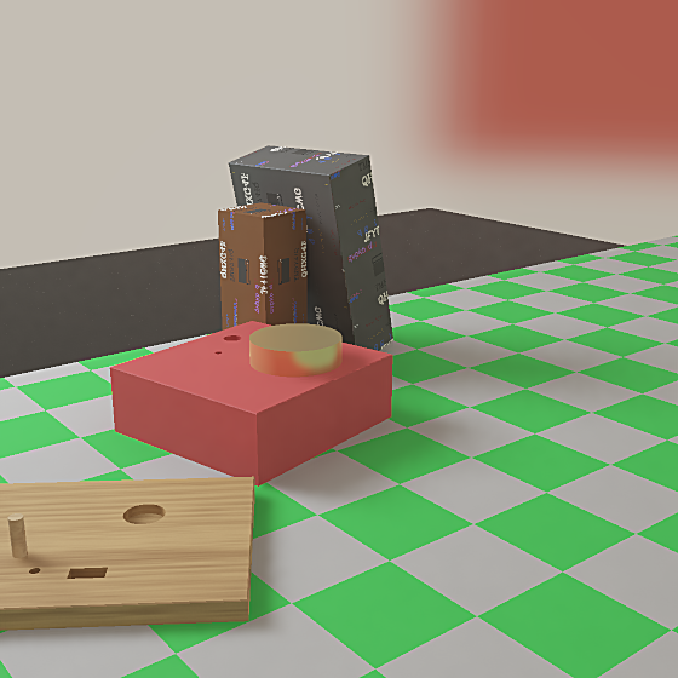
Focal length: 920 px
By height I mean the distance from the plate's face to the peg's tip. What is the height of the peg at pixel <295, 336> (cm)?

1.5

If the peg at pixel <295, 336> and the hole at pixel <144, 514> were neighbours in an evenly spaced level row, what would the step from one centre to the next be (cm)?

14.1

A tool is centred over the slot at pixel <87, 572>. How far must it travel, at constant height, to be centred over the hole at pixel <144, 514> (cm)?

5.1

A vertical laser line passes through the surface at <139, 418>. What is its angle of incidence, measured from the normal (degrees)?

90

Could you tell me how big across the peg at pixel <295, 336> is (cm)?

5.3

